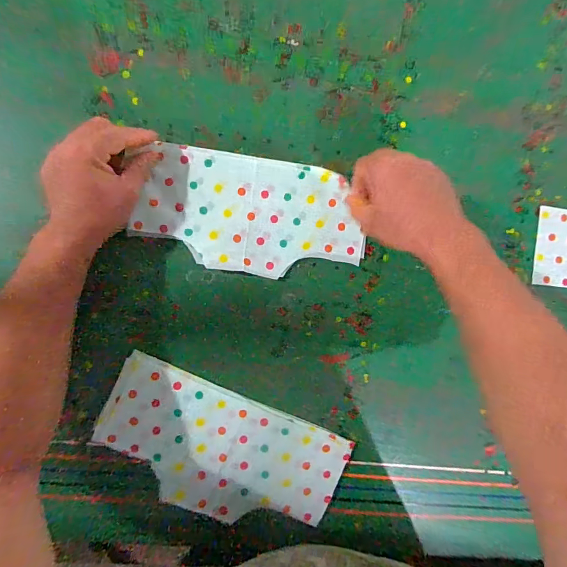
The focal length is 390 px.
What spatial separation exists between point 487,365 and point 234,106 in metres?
0.41

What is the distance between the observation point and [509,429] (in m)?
0.35

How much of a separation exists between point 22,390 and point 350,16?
55.5cm

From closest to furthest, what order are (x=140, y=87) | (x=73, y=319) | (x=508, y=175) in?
(x=73, y=319) → (x=140, y=87) → (x=508, y=175)

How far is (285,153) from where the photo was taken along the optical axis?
486mm

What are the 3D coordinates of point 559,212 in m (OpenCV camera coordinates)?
(0.372, -0.095, 0.523)

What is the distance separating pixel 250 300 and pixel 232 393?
0.11 metres

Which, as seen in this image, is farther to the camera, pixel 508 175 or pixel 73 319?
pixel 508 175

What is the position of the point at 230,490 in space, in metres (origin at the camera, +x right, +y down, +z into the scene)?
(-0.065, 0.250, 0.469)

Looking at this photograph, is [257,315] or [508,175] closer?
[257,315]

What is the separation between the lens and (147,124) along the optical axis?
1.483 ft

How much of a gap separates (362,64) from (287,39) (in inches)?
3.85

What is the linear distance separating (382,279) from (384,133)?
0.605 feet

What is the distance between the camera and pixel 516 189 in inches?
20.54

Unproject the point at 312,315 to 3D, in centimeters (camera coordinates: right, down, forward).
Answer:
(3.6, 4.0, 48.5)

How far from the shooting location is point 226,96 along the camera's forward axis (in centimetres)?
47.9

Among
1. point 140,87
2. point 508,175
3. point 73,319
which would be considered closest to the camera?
point 73,319

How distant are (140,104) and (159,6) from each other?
11.5cm

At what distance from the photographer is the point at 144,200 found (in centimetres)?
44.2

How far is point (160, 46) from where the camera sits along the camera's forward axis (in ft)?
1.51

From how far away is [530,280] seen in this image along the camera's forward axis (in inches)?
20.33

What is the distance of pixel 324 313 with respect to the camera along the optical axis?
0.49 metres

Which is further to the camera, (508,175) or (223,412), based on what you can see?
(508,175)
